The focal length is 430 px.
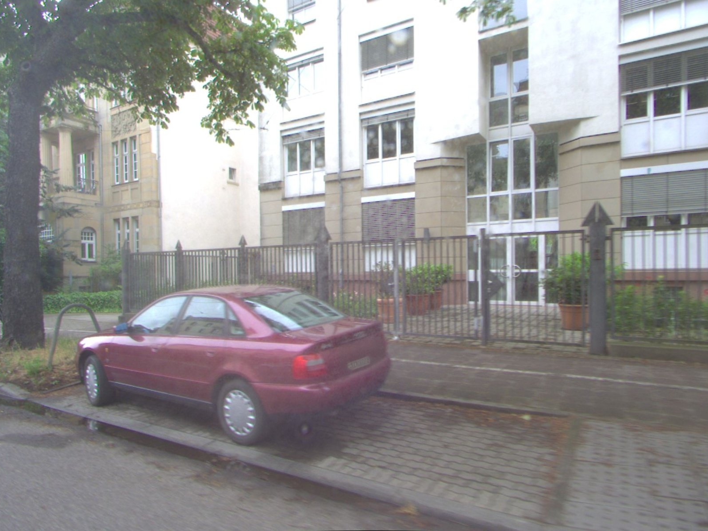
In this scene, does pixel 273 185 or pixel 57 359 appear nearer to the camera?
pixel 57 359

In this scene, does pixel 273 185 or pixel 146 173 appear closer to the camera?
pixel 273 185

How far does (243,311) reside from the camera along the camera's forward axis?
14.3 ft

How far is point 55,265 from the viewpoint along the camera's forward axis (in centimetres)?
2306

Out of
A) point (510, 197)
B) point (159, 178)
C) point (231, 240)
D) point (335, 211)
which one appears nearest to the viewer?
point (510, 197)

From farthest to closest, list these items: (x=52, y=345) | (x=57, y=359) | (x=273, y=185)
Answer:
(x=273, y=185)
(x=52, y=345)
(x=57, y=359)

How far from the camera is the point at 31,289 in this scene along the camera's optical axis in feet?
26.7

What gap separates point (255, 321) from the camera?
420 centimetres

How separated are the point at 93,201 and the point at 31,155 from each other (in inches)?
720

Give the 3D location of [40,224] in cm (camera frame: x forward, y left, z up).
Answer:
(849, 595, 74)

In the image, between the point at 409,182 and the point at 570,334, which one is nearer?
the point at 570,334

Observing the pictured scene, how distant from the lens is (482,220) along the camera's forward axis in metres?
15.1

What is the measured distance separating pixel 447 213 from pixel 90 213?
66.0 feet

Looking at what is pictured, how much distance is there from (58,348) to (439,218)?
35.3 feet

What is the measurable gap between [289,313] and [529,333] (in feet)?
18.9

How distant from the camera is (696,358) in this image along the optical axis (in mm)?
6024

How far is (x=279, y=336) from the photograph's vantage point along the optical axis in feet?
13.3

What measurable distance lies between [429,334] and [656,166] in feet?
26.4

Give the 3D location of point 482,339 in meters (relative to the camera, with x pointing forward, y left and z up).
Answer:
(7.97, -2.40, -1.32)

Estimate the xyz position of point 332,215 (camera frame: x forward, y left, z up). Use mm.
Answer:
(16618, 787, 1819)

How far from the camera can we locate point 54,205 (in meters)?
21.7

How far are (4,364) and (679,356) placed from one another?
10478 millimetres

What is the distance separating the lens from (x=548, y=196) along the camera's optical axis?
16.4 m
